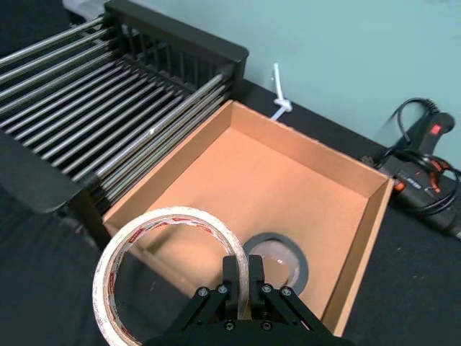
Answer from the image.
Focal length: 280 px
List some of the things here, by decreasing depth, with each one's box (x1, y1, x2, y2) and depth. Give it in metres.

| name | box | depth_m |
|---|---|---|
| white plastic hook | [272, 63, 292, 121] | 0.389 |
| black metal dish rack | [0, 0, 249, 247] | 0.357 |
| cardboard box | [104, 102, 393, 335] | 0.324 |
| black power tool | [373, 98, 461, 240] | 0.289 |
| gray tape roll | [243, 232, 308, 295] | 0.241 |

